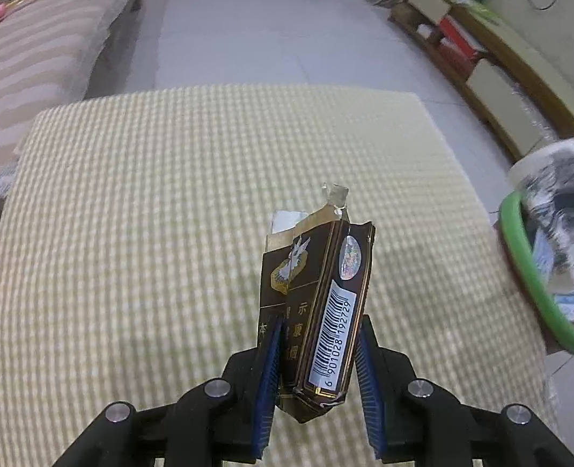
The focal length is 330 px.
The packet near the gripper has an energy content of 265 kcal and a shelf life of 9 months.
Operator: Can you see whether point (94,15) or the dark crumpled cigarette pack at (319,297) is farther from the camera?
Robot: point (94,15)
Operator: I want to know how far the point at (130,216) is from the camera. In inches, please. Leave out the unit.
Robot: 11
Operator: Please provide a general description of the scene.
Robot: A black gripper reaches in from the bottom edge towards a shiny packet above a cream surface with a ribbed texture. A rounded green object and some shiny, clear or silvery material are partly visible at the right edge. A plain grey area lies behind the cream surface, with wooden-looking items in the upper right corner.
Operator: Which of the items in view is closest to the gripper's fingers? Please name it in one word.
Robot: Packet
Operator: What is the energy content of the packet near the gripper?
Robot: The energy content of the packet is 265 kcal.
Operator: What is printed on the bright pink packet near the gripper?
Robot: The packet is dark brown, not pink.
